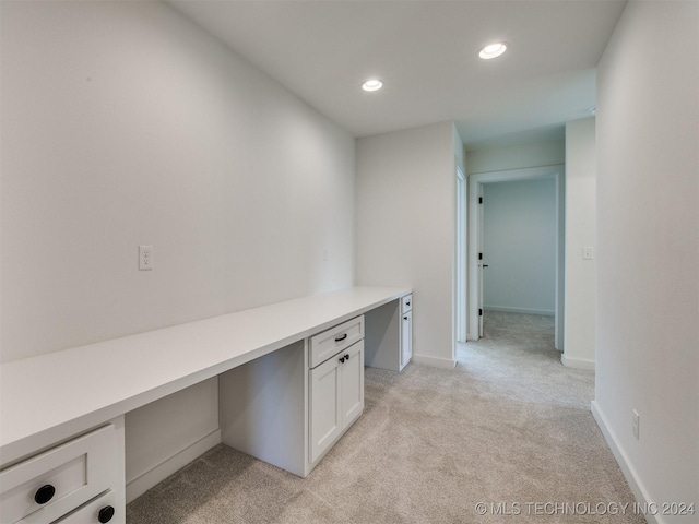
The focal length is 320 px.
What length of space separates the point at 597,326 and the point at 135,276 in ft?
8.83

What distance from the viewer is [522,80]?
2.30m

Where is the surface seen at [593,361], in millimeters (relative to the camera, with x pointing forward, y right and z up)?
(3025, 2336, -956)

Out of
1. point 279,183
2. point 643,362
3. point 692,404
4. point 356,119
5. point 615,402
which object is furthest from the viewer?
point 356,119

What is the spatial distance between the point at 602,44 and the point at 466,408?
2499 mm

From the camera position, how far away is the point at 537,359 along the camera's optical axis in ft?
10.9

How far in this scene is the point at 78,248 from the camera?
1266mm

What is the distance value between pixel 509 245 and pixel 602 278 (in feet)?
14.2

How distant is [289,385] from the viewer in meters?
1.60

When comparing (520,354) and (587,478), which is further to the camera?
(520,354)

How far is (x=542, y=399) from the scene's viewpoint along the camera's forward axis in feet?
8.04

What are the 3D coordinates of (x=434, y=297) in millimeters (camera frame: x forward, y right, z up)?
(3148, 843, -353)

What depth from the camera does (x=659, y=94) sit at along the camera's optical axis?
1.25 meters

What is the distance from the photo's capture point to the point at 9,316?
110 centimetres

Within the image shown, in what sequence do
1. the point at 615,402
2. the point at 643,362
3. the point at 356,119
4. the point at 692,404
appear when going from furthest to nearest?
the point at 356,119, the point at 615,402, the point at 643,362, the point at 692,404

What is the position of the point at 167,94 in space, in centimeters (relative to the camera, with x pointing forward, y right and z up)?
(159, -91, 84)

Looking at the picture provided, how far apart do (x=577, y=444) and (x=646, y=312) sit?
999 mm

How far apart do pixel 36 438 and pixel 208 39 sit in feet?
6.49

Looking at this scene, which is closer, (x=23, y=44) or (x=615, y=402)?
(x=23, y=44)

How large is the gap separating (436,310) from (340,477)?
6.22ft

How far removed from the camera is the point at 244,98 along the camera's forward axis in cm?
203

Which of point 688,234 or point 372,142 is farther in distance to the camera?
point 372,142

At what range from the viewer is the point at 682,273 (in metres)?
1.08
